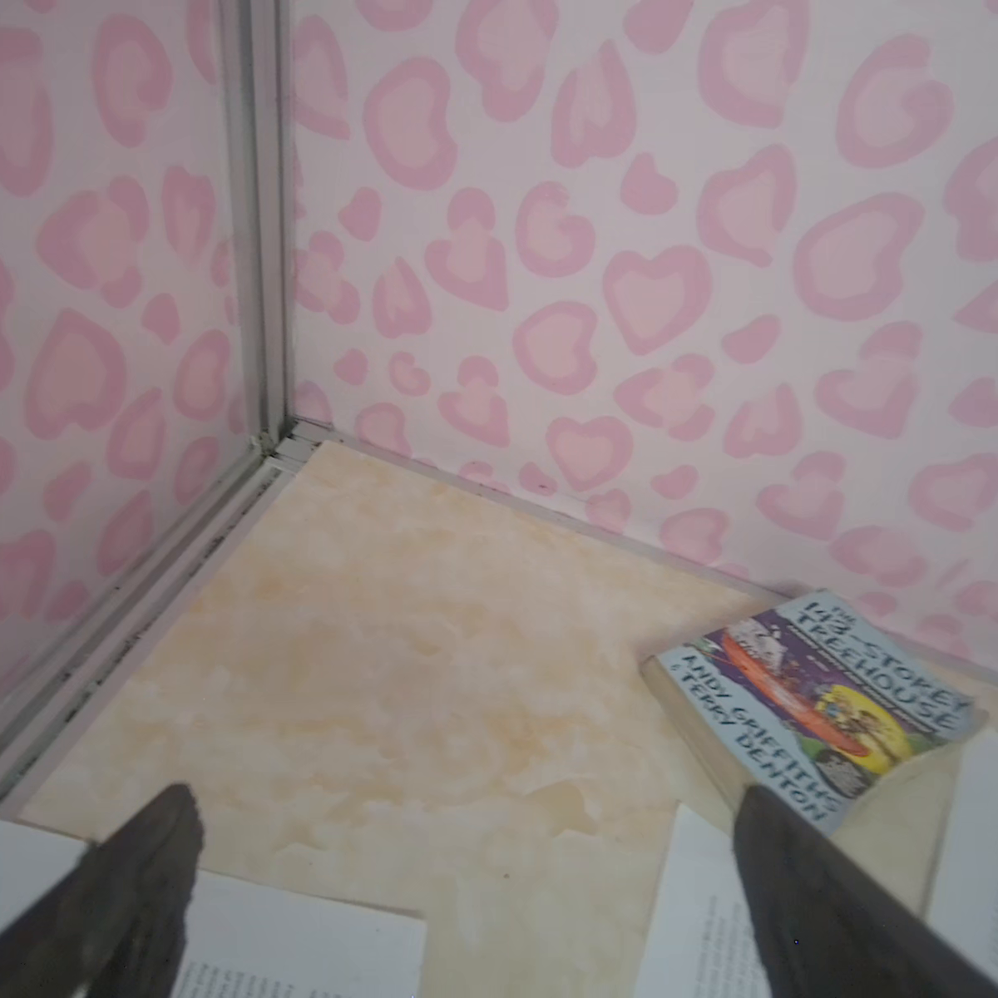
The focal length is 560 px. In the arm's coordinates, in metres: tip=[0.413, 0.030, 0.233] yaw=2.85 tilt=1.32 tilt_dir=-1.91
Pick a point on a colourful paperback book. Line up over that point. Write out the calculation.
Colourful paperback book: at (823, 708)
Going straight down, the gripper lands: below the picture
Offset right in the picture: about 0.282 m
Offset up in the picture: about 0.150 m
Picture right, in the arm's axes = (cos(yaw), sin(yaw)) = (cos(2.85), sin(2.85)) = (-0.958, 0.287)
Picture up, in the arm's axes = (-sin(yaw), cos(yaw)) = (-0.287, -0.958)
Move = offset right * picture right + offset up * picture up = 0.282 * (-0.958, 0.287) + 0.150 * (-0.287, -0.958) = (-0.313, -0.063) m
New position = tip + move = (0.413, 0.030) + (-0.313, -0.063) = (0.100, -0.033) m
Distance to move = sqrt((-0.313)^2 + (-0.063)^2) = 0.319 m
Lined up before the move (within 0.02 m)? 0.319 >= 0.02, so no
